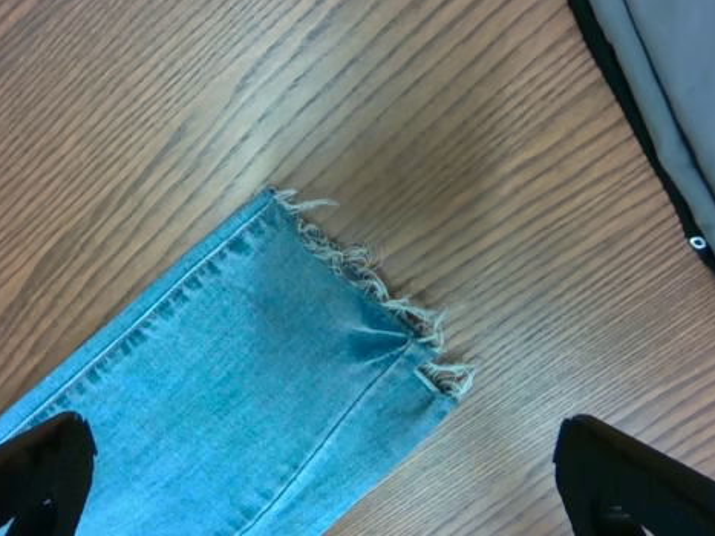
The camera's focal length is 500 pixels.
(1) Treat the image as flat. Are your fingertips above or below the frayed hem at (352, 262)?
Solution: below
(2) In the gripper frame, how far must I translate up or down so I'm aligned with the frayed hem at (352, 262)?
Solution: down by 1.7 in
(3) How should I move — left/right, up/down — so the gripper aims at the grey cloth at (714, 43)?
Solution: right by 7.1 in / up by 2.6 in
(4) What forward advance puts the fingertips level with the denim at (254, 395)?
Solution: 6.4 in
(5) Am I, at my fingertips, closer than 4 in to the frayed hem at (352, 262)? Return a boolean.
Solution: false
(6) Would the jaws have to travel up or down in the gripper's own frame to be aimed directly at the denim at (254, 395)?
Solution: down
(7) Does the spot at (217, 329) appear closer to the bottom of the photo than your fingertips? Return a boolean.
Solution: false
